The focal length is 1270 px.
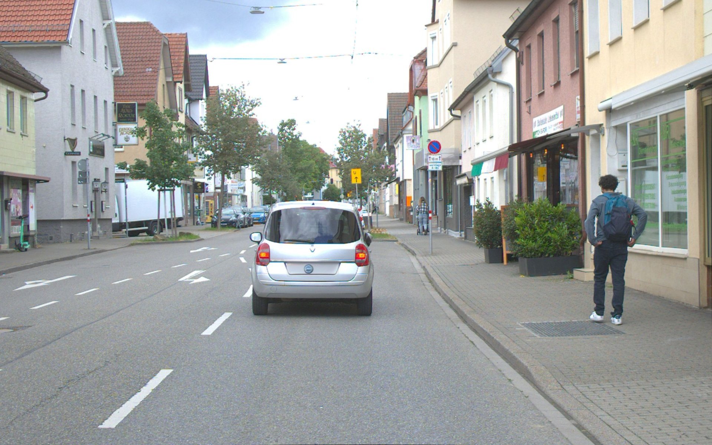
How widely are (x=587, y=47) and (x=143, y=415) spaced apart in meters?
17.5

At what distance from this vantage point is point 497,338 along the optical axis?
14173 millimetres

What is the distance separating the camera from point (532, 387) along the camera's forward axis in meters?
10.9

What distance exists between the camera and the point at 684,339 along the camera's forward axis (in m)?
13.1

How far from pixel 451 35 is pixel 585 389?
164ft

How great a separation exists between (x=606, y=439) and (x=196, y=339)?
7.05 metres

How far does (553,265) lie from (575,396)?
45.6ft

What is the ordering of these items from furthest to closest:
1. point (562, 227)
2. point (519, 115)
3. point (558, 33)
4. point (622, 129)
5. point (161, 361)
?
1. point (519, 115)
2. point (558, 33)
3. point (562, 227)
4. point (622, 129)
5. point (161, 361)

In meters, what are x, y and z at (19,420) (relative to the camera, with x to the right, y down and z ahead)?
(-2.36, 1.42, 8.98)

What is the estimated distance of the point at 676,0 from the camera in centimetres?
1730

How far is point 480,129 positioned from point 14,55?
1675cm

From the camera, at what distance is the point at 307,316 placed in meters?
17.3

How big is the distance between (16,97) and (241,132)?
34.9m

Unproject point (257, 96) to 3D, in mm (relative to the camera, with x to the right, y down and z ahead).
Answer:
(-5966, -7500, 79231)

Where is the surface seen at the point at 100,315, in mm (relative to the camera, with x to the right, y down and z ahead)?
(-3478, 1330, 17479)

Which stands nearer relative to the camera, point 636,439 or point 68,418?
point 636,439

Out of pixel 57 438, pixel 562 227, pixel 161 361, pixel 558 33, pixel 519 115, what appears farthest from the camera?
pixel 519 115

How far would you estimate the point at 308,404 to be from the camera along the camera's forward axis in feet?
31.8

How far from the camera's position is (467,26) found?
52.3m

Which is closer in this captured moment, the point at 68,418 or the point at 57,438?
the point at 57,438

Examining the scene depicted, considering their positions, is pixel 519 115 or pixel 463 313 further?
pixel 519 115

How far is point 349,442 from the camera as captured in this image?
26.9ft

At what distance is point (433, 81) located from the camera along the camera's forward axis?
7382 cm
